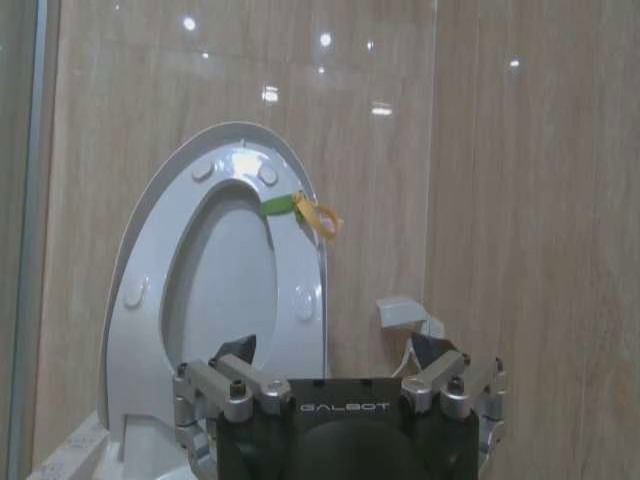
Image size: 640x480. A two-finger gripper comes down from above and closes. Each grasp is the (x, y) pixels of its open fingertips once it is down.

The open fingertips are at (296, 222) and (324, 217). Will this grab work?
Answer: Yes

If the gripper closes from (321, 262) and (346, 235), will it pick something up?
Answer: No

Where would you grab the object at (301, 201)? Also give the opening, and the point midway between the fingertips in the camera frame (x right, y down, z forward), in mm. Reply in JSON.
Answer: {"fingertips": [[301, 227], [324, 205]], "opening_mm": 54, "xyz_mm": [-18, -35, 603]}

